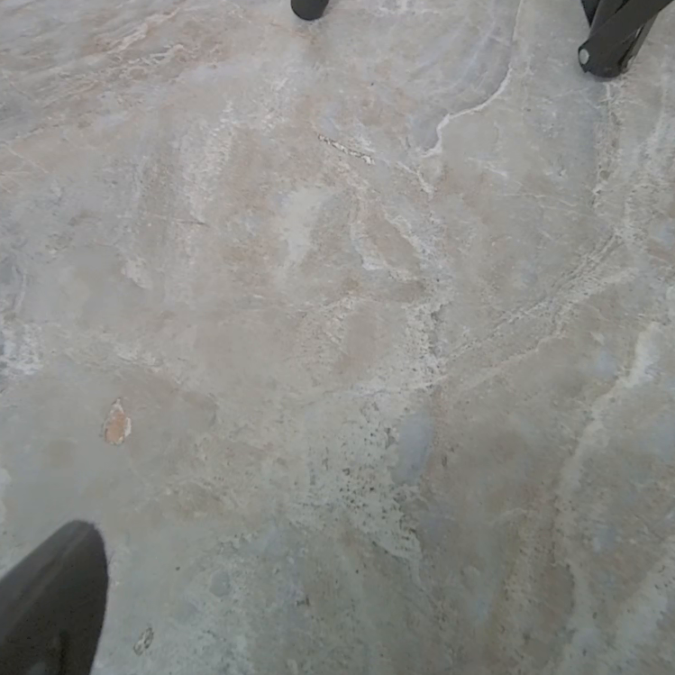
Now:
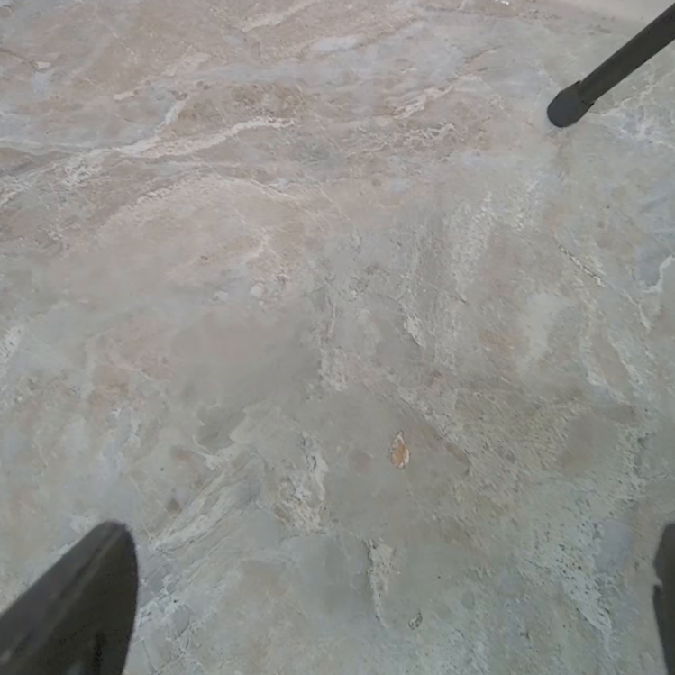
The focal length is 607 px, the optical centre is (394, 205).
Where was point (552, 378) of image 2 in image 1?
[320, 278]
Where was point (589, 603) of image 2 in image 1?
[388, 528]
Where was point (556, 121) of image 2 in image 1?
[303, 13]
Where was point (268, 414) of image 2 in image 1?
out of view
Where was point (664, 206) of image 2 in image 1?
[438, 69]
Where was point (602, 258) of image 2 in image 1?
[372, 136]
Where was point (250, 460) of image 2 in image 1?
out of view
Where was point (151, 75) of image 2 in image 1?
out of view
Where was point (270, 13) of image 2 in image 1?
out of view
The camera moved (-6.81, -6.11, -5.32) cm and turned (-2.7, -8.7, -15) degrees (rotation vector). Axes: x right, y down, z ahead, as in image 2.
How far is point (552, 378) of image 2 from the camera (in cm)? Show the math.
In image 1: (320, 278)
Lens distortion: small, but non-square pixels can throw off triangulation
Depth ≈ 26.9 cm
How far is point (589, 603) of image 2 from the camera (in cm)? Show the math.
In image 1: (388, 528)
Lens distortion: small, but non-square pixels can throw off triangulation
Depth ≈ 22.1 cm
